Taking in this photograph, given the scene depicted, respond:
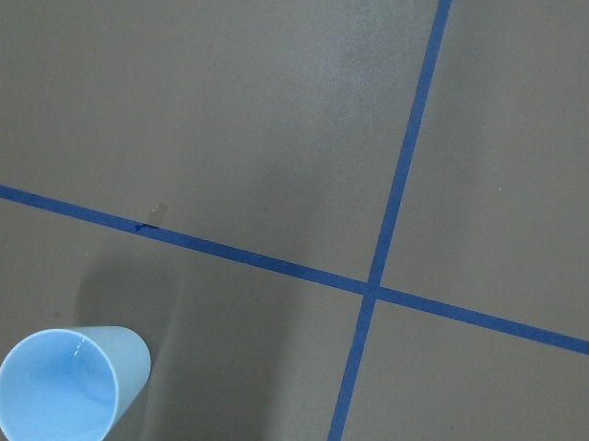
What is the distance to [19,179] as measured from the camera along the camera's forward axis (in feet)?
1.183

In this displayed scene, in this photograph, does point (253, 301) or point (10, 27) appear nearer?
point (253, 301)

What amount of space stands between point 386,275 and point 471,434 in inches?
5.28

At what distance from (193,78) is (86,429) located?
0.883 feet

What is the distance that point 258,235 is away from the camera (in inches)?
13.75

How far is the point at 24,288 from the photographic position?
353 millimetres

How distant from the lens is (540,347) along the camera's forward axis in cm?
33.4

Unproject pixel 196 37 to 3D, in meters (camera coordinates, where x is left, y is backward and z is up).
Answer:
(0.081, -0.364, 0.151)

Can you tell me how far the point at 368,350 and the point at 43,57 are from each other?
0.356 meters

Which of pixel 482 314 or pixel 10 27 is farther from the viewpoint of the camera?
pixel 10 27

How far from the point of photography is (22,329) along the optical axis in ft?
1.148

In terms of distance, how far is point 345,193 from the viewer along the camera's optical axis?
0.349 meters

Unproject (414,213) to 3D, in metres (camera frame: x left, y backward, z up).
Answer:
(-0.094, -0.346, 0.005)

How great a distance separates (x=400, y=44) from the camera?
14.06 inches

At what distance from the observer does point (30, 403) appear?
28.2 centimetres

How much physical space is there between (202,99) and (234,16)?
75 millimetres

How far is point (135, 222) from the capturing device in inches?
13.91

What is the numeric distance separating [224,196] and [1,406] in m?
0.197

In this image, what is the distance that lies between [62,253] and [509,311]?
1.156ft

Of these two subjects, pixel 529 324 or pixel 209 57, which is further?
pixel 209 57

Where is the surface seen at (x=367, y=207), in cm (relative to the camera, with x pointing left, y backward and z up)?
(-5.7, -34.8, 1.1)
